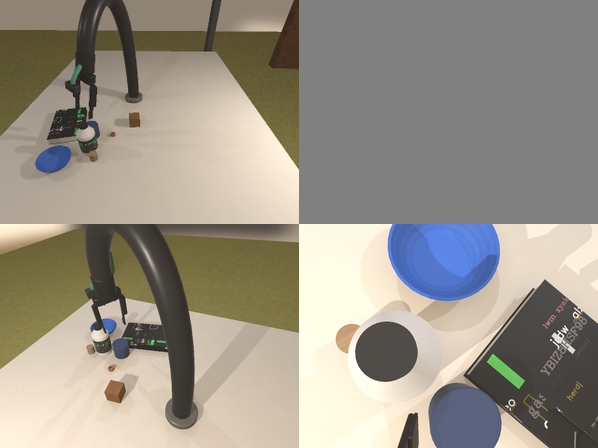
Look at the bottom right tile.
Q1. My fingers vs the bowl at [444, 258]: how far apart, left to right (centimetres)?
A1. left: 1.8

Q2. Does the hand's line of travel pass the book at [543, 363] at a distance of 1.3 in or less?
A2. no

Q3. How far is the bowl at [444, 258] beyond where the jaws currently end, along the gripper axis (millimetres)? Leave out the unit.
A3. 144

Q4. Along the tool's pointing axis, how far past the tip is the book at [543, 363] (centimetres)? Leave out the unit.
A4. 10.3

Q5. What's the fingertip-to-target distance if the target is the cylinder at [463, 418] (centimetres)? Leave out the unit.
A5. 6.5

